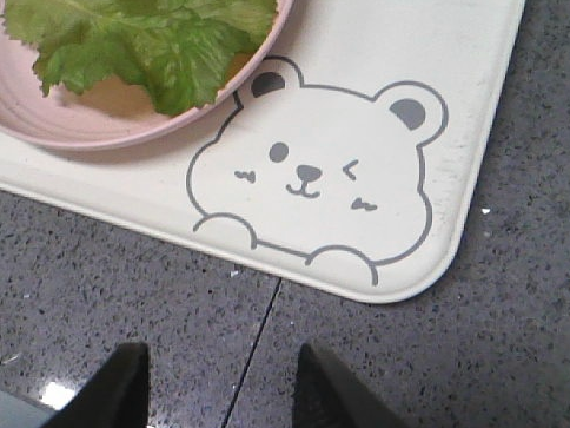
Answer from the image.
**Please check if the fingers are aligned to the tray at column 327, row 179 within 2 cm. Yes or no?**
No.

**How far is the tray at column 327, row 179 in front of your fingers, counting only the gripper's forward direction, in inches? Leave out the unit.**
6.2

